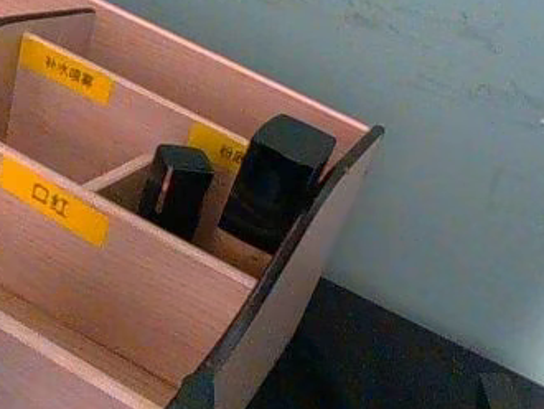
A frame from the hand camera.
- the spot at pixel column 440, row 167 camera depth: 40.3 centimeters.
- depth gap the spot at pixel column 375, row 187 vs the spot at pixel column 164, row 375: 16.3 centimeters.
- distance between the spot at pixel column 195, row 253 and the spot at pixel column 375, row 187: 21.3 centimeters.
- camera-to-spot at pixel column 305, row 385 distance: 34.7 centimeters.
